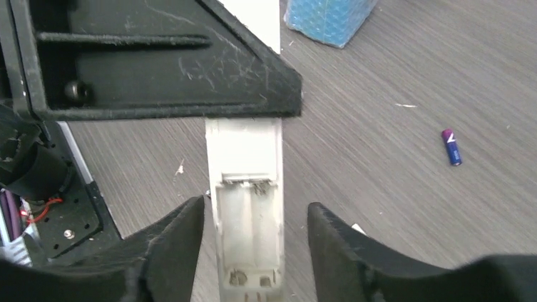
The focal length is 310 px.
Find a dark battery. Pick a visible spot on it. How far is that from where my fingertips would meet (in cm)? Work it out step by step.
Where the fingertips would meet: pixel (254, 207), depth ≈ 14.9 cm
Dark battery: pixel (448, 137), depth ≈ 34.8 cm
Forward = object depth - fingertip depth = 34.8 - 14.9 = 19.9 cm
Right of the fingertips ≈ 21.7 cm
Down from the fingertips ≈ -5.7 cm
Distance = √(forward² + right² + down²) = √(19.9² + 21.7² + (-5.7)²) = 30.0 cm
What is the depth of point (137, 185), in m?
0.385
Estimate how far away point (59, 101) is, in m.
0.094
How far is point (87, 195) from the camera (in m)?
0.377
